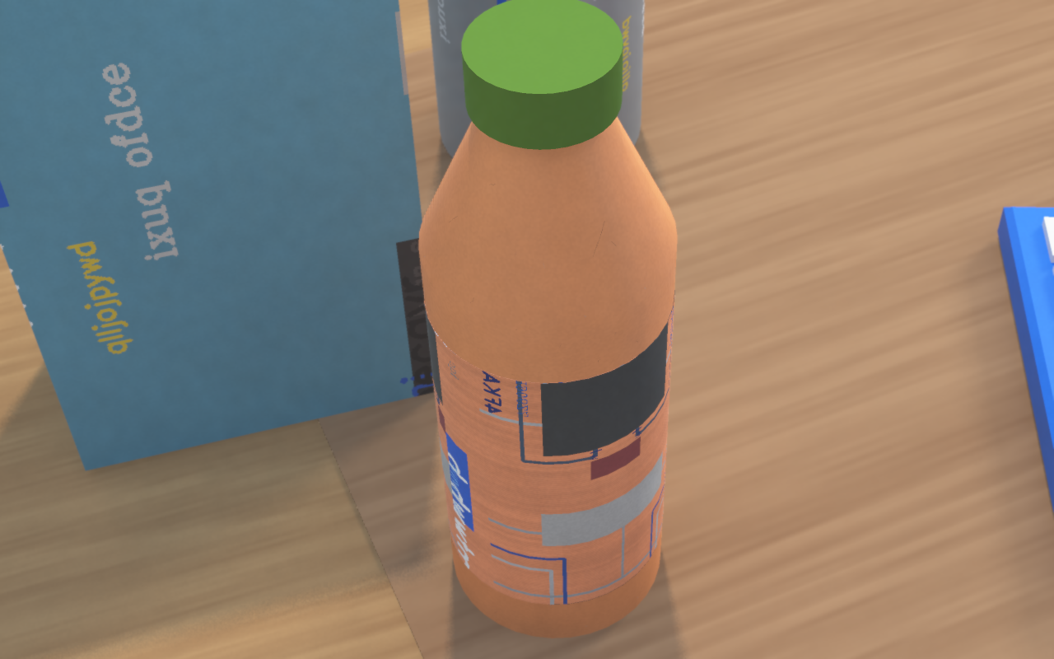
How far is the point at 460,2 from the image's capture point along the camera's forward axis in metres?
0.457

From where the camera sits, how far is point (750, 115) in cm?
52.9

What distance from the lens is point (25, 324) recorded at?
473mm

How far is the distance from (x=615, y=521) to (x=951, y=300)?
157 mm

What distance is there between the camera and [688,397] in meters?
0.445

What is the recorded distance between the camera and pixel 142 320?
399 millimetres

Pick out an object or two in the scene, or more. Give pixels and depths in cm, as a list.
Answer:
- bottle [550, 327]: 31.2 cm

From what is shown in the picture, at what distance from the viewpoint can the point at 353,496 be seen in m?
0.425

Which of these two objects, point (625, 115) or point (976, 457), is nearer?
point (976, 457)

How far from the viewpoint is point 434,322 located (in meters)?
0.332

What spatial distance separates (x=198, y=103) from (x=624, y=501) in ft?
0.432

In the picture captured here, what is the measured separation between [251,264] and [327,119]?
0.154 ft

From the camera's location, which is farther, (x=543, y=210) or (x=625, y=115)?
(x=625, y=115)

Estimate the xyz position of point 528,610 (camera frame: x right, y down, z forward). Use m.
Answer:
(0.000, 0.068, 0.386)

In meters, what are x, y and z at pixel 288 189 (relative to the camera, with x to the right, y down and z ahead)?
(-0.057, -0.034, 0.382)

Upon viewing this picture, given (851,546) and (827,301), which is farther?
(827,301)

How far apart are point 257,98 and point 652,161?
18.4cm

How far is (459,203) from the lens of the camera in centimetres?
31.2
